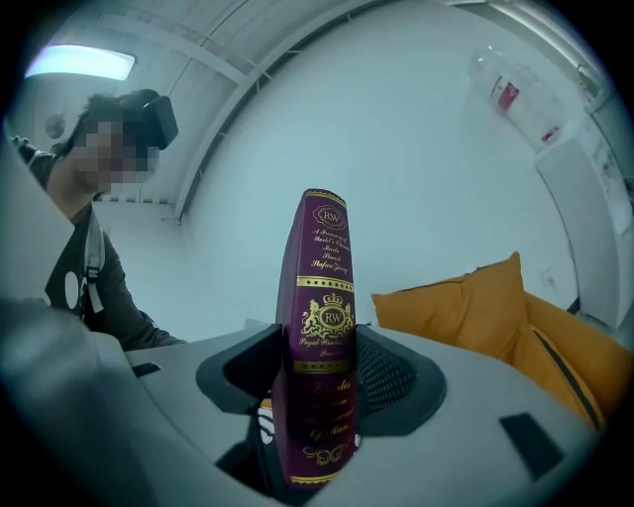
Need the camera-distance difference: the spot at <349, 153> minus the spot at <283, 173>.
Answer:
about -19.4 cm
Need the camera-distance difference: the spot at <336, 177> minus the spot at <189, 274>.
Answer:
about -81.5 cm
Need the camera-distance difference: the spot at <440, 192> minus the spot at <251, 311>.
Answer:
about -58.5 cm
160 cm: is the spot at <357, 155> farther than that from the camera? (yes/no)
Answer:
no
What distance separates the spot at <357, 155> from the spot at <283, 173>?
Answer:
about 46.0 cm
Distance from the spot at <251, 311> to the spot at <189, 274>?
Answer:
about 119.0 cm
